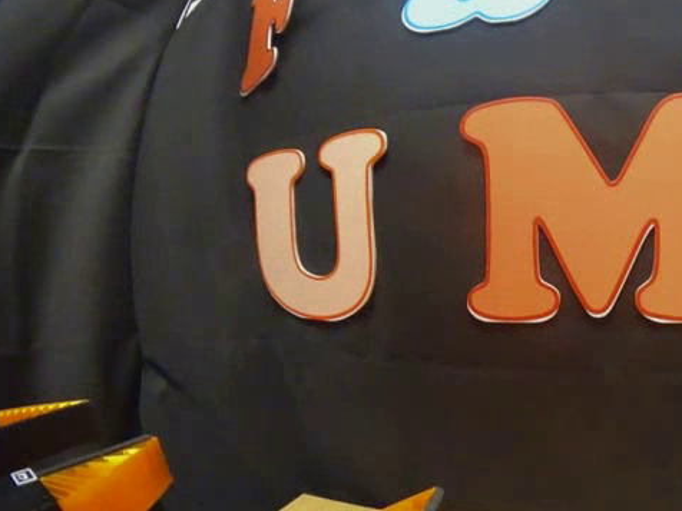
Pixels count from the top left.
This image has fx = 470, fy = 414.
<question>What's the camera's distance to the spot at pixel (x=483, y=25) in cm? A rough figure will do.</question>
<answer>54cm</answer>
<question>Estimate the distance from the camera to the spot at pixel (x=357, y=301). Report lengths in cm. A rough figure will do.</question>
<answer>65cm</answer>
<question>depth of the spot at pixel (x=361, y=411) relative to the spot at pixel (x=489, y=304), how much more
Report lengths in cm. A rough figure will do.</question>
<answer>14cm</answer>
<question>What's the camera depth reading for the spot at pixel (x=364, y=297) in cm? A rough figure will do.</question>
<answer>64cm</answer>
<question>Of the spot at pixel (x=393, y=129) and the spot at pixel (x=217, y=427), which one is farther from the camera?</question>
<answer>the spot at pixel (x=217, y=427)</answer>
